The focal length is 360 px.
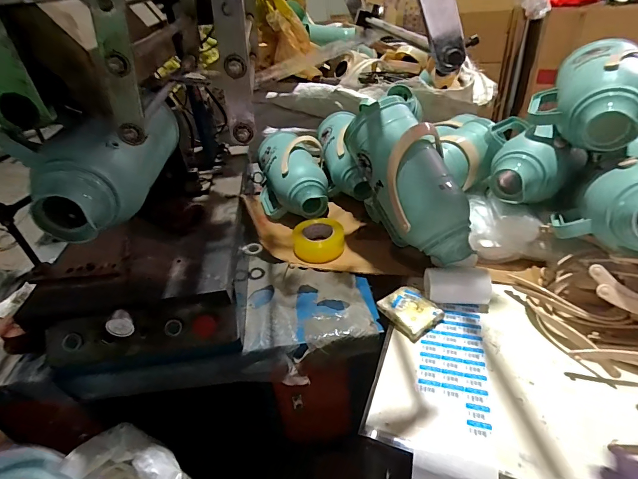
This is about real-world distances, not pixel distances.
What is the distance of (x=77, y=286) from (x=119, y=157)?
0.267 m

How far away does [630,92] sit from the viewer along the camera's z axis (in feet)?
1.997

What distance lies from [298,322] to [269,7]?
96.0cm

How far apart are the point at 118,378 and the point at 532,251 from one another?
88.5 cm

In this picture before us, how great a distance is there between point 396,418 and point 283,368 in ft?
0.813

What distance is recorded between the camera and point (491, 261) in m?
0.800

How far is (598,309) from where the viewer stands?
656mm

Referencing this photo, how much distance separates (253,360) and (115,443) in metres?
0.276

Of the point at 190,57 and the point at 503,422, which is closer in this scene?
the point at 503,422

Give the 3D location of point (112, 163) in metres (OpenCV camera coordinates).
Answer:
(-0.280, -0.104, 0.489)

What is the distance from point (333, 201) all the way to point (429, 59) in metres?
1.074

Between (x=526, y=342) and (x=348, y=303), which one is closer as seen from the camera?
(x=526, y=342)

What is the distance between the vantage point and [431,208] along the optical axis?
0.683 meters

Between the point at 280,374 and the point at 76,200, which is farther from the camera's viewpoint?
the point at 280,374

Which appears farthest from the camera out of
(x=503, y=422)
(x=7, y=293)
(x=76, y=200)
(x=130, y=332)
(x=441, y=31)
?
(x=7, y=293)

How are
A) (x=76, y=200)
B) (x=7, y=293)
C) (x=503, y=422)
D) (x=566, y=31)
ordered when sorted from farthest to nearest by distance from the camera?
(x=566, y=31) > (x=7, y=293) > (x=503, y=422) > (x=76, y=200)

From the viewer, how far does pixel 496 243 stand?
780 mm

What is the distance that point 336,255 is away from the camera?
880 millimetres

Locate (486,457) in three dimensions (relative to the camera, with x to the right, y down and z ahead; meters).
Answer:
(0.231, 0.302, 0.498)

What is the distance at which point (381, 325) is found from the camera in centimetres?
71.1

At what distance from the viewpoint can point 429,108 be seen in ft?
4.172

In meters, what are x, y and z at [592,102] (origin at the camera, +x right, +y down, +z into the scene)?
(0.475, -0.238, 0.625)

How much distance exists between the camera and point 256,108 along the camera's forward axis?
1255 mm
